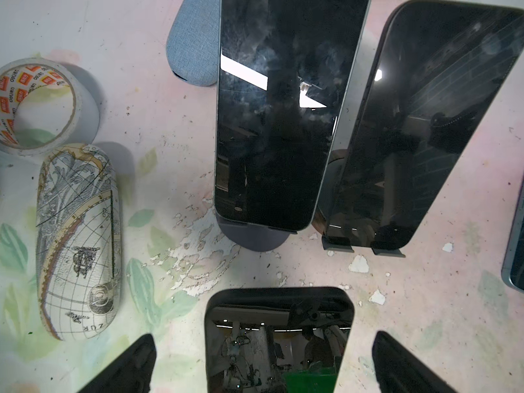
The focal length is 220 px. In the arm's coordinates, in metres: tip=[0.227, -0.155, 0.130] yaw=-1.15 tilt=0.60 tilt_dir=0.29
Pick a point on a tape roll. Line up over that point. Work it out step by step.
Tape roll: at (34, 105)
Where the gripper would land: (257, 330)
Offset right in the image ≈ -0.223 m
Offset up in the image ≈ 0.177 m
Image right, in the arm's axes = (cos(yaw), sin(yaw)) = (cos(-1.15), sin(-1.15)) = (0.408, -0.913)
Image up, in the arm's axes = (-sin(yaw), cos(yaw)) = (0.913, 0.408)
Move = offset right × image right + offset up × image up = -0.223 × (0.408, -0.913) + 0.177 × (0.913, 0.408) = (0.071, 0.276) m
New position = tip + move = (0.227, -0.155) + (0.071, 0.276) = (0.298, 0.121) m
Distance to move = √(0.071² + 0.276²) = 0.285 m
Already lined up (within 0.02 m)? 0.285 ≥ 0.02, so no
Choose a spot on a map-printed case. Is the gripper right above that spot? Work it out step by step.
Map-printed case: at (78, 245)
Where the gripper would land: (257, 330)
Offset right in the image ≈ -0.140 m
Offset up in the image ≈ 0.041 m
Image right, in the arm's axes = (cos(yaw), sin(yaw)) = (cos(-1.15), sin(-1.15)) = (0.408, -0.913)
Image up, in the arm's axes = (-sin(yaw), cos(yaw)) = (0.913, 0.408)
Move = offset right × image right + offset up × image up = -0.140 × (0.408, -0.913) + 0.041 × (0.913, 0.408) = (-0.020, 0.145) m
New position = tip + move = (0.227, -0.155) + (-0.020, 0.145) = (0.207, -0.010) m
Distance to move = √((-0.020)² + 0.145²) = 0.146 m
Lined up (within 0.02 m)? 0.146 ≥ 0.02, so no
